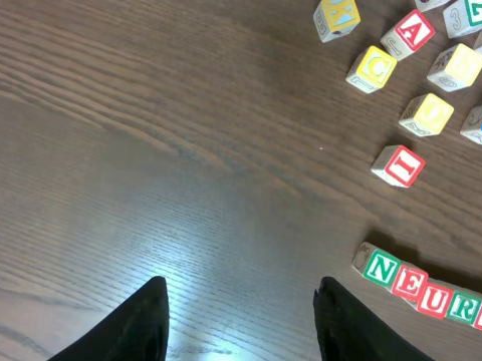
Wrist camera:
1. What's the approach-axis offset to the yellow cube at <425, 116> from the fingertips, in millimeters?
230
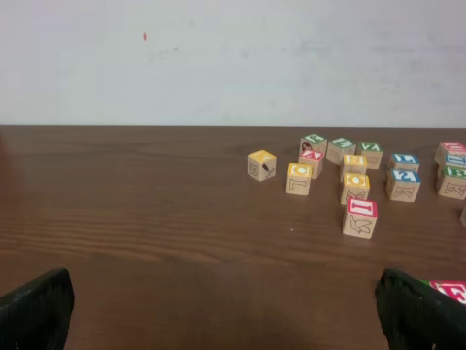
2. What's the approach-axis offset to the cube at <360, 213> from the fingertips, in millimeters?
212
